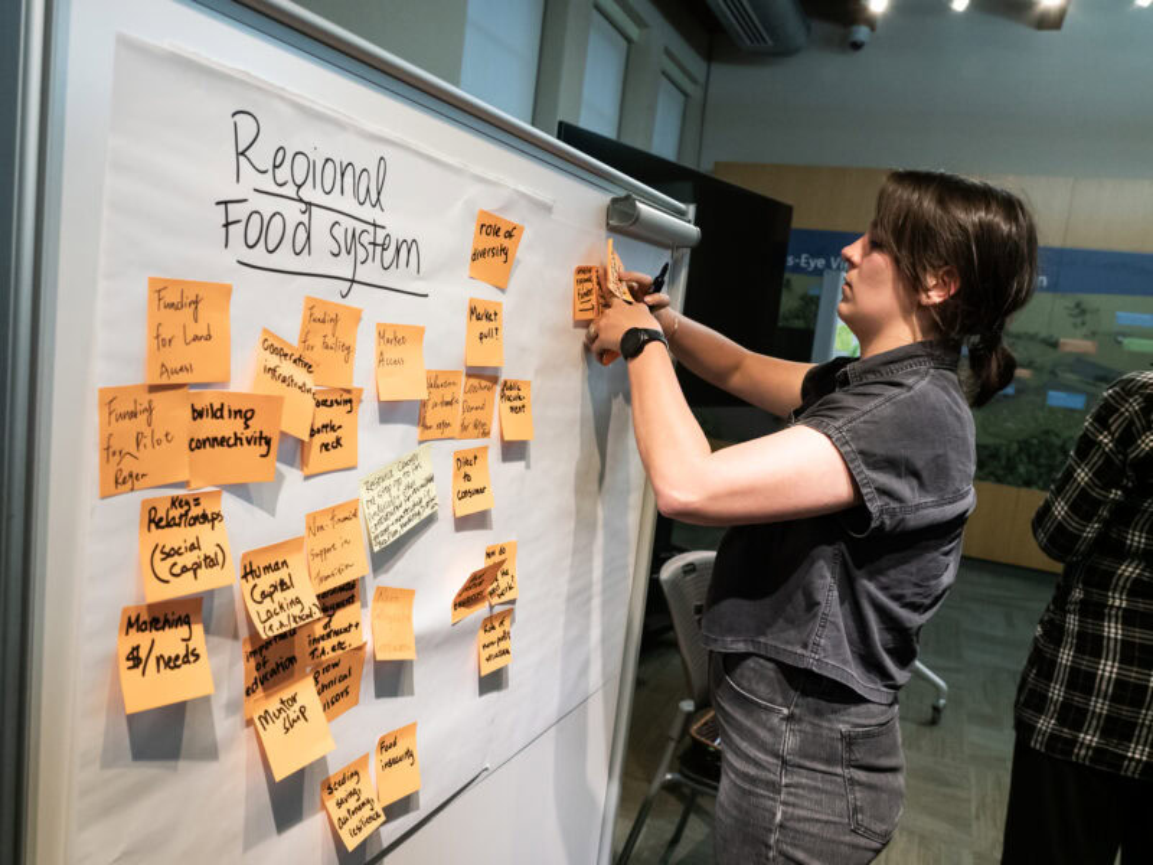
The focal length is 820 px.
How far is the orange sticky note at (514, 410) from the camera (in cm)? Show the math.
Opposite edges: (512, 379), (516, 442)
Real size ≈ 8.0 cm
Apparent size = √((516 - 512)² + (442 - 379)²) = 63 px
Distance = focal length · real size / apparent size = 820 · 8.0 / 63 = 104.1 cm
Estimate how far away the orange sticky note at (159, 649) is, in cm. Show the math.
Opposite edges: (154, 604), (169, 706)
Real size ≈ 7.9 cm
Apparent size = √((169 - 154)² + (706 - 604)²) = 103 px
Distance = focal length · real size / apparent size = 820 · 7.9 / 103 = 62.9 cm
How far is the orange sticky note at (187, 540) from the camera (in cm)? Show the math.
Opposite edges: (186, 492), (185, 597)
Real size ≈ 8.0 cm
Apparent size = √((186 - 185)² + (597 - 492)²) = 105 px
Distance = focal length · real size / apparent size = 820 · 8.0 / 105 = 62.5 cm
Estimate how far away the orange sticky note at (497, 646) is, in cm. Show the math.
Opposite edges: (495, 611), (493, 673)
Real size ≈ 8.0 cm
Apparent size = √((495 - 493)² + (673 - 611)²) = 62 px
Distance = focal length · real size / apparent size = 820 · 8.0 / 62 = 105.8 cm
